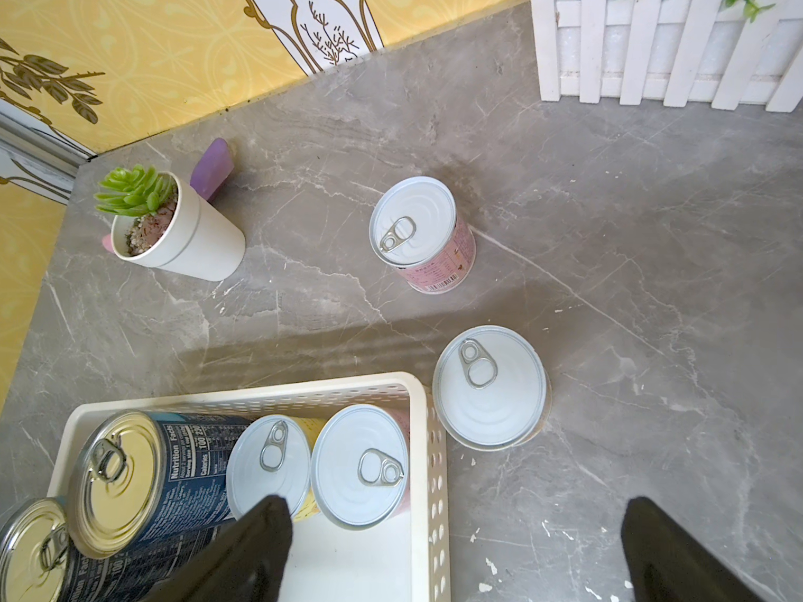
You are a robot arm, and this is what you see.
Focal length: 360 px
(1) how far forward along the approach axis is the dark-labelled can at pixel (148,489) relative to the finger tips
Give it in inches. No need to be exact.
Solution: 4 inches
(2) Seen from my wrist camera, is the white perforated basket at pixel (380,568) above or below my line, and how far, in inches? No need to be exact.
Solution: Down 8 inches
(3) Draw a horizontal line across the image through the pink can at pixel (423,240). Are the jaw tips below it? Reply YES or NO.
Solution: YES
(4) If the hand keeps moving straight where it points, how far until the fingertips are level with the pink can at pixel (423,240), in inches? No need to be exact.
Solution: 8 inches
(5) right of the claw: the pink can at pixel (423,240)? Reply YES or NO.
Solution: NO
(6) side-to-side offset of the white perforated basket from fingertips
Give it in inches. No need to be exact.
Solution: Left 2 inches
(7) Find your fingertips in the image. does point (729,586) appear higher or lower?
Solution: Lower
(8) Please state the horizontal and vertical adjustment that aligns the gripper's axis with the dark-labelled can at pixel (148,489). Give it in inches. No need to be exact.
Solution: Left 8 inches; down 4 inches
